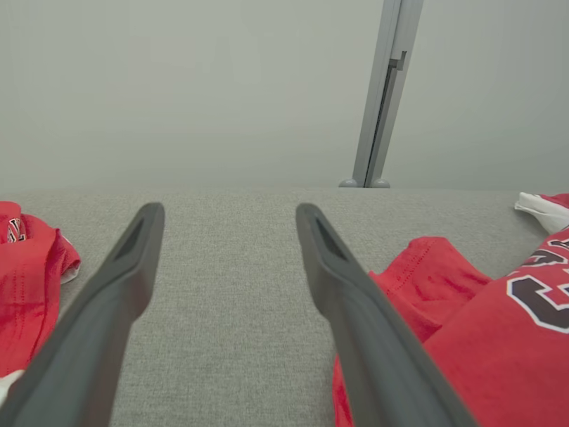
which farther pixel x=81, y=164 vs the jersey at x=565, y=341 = pixel x=81, y=164
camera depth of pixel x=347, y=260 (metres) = 0.08
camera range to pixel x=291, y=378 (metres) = 0.21
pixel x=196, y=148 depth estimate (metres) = 0.68
